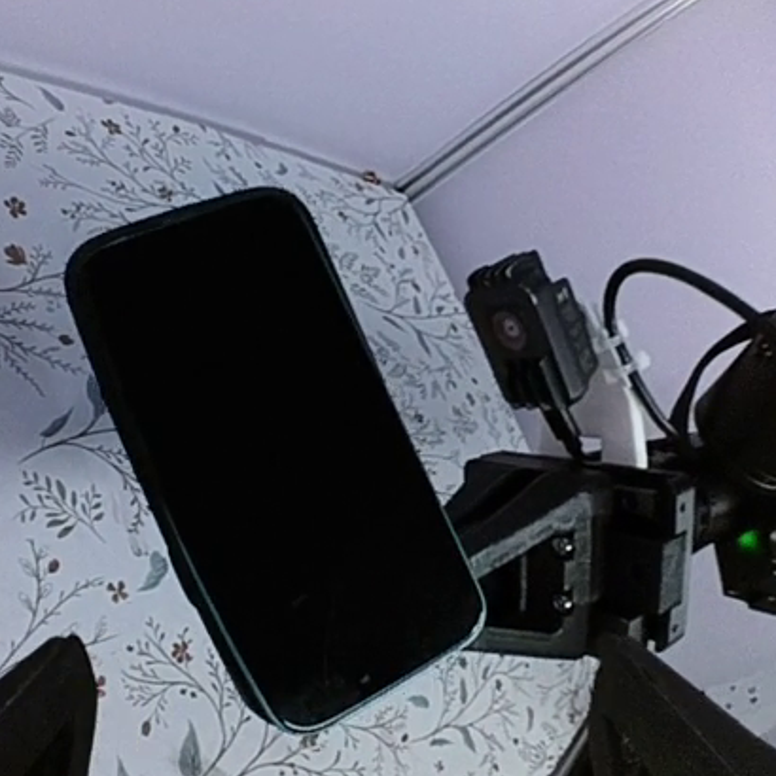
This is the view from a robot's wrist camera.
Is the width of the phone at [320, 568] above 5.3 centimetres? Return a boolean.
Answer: true
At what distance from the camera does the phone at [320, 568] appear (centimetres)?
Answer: about 16.5 centimetres
